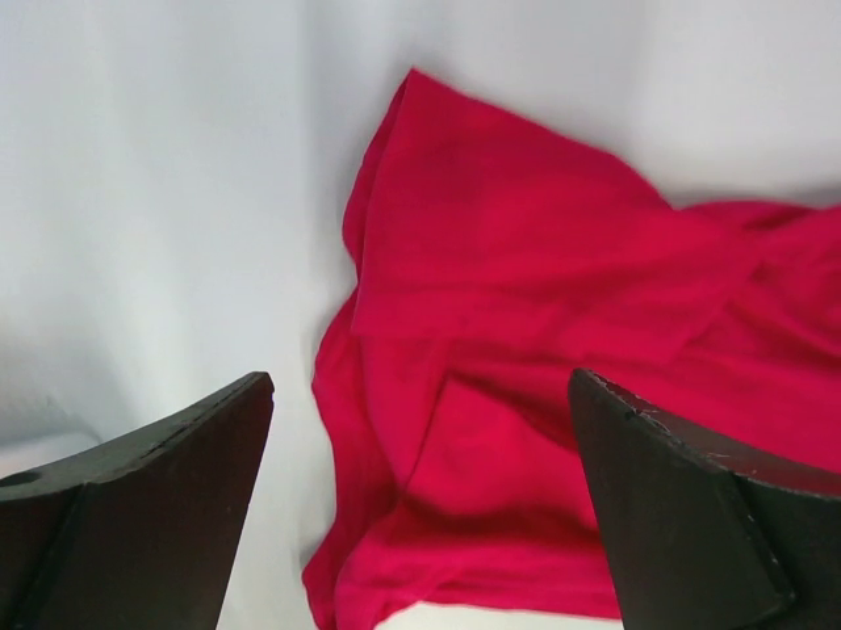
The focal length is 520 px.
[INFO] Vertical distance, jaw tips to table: 12.4 centimetres
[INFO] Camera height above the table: 25.6 centimetres
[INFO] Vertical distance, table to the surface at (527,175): 1.7 centimetres
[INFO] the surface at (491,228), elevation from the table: 1.8 centimetres
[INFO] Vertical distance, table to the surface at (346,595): 4.3 centimetres
